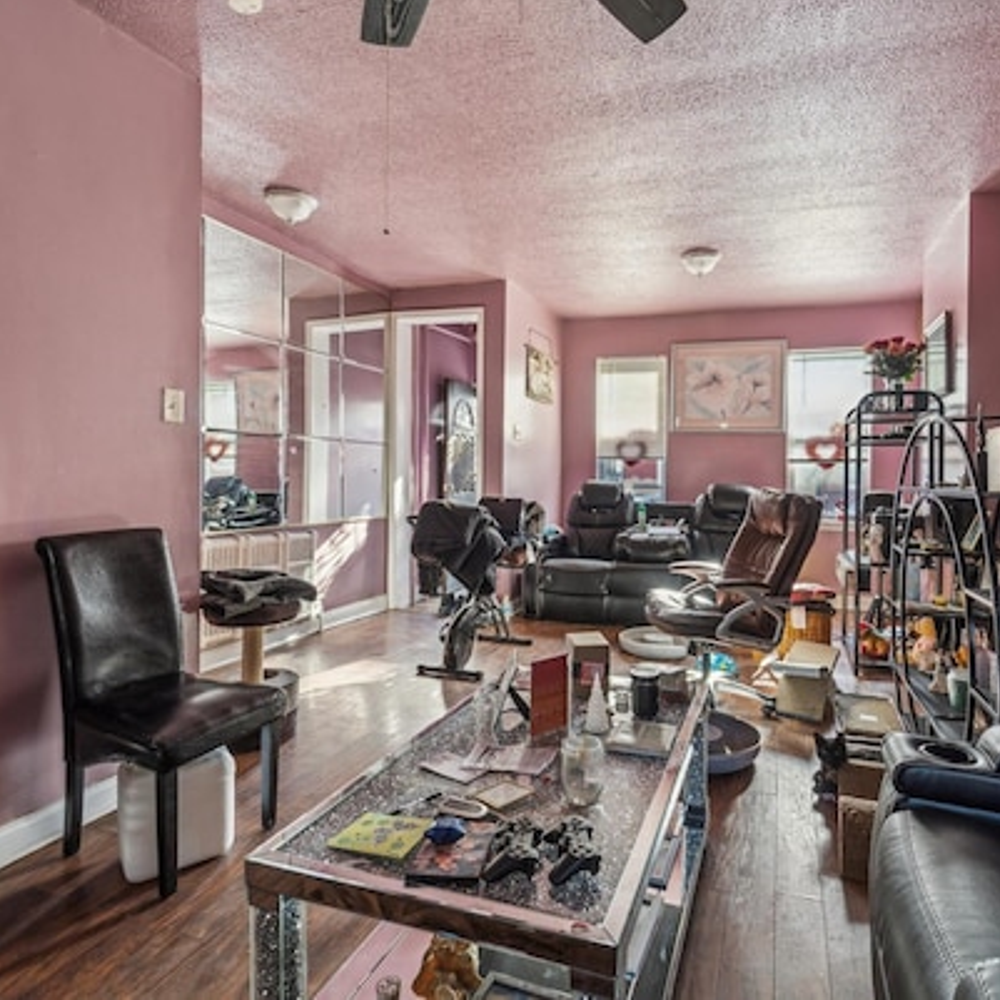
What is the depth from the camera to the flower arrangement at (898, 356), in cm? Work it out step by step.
Edge pixels: (864, 349), (925, 349)
Physical span across the view ≈ 33.2 cm
Apparent span = 925 − 864 = 61 px
Focal length ≈ 660 px
Distance from the camera = focal length × physical span / apparent span = 660 × 33.2 / 61 = 359.2 cm
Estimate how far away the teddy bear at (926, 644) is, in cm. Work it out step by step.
Edge pixels: (920, 617), (926, 672)
Physical span across the view ≈ 22.1 cm
Apparent span = √((926 − 920)² + (672 − 617)²) = 55 px
Distance from the camera = focal length × physical span / apparent span = 660 × 22.1 / 55 = 265.2 cm
